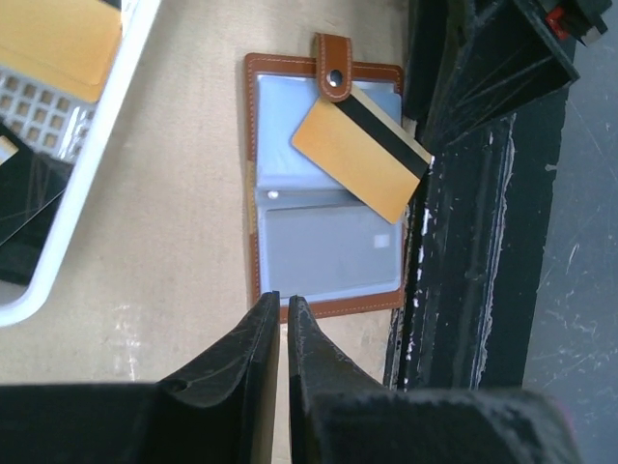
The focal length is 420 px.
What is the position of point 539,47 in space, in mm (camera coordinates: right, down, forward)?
(106, -85, 191)

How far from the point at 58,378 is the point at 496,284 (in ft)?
0.961

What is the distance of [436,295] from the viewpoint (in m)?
0.297

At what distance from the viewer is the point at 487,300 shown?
309mm

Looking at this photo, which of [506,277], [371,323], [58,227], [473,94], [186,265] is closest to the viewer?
[58,227]

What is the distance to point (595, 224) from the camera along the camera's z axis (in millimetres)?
337

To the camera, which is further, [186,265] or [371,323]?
[371,323]

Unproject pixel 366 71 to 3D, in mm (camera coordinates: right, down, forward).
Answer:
(35, -98, 254)

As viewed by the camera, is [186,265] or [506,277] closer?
[186,265]

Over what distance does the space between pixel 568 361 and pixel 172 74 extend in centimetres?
37.3

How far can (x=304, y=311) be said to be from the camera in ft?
0.401

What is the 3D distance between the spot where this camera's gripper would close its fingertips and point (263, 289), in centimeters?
10.1

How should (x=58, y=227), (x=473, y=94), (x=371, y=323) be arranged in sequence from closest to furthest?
1. (x=58, y=227)
2. (x=473, y=94)
3. (x=371, y=323)

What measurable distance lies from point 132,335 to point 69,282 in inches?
1.76

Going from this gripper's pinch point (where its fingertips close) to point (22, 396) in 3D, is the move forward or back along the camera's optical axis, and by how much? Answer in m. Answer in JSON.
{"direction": "back", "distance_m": 0.116}

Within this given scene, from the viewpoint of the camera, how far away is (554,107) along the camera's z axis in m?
0.305

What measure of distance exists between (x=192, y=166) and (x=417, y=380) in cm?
21.6

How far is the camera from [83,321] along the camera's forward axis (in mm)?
222

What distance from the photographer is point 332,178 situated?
0.813 feet

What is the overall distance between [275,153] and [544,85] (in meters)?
0.139

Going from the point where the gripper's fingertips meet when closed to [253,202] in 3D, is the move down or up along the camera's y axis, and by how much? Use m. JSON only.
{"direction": "up", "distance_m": 0.042}

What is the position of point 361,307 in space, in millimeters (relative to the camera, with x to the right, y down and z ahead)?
(35, 50, 275)

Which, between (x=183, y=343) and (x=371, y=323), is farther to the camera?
(x=371, y=323)

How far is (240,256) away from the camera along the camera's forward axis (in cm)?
24.8

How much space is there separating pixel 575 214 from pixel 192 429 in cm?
36.4

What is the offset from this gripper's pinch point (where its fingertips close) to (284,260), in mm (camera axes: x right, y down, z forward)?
(-6, -9, 99)

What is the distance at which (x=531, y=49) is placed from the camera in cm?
19.3
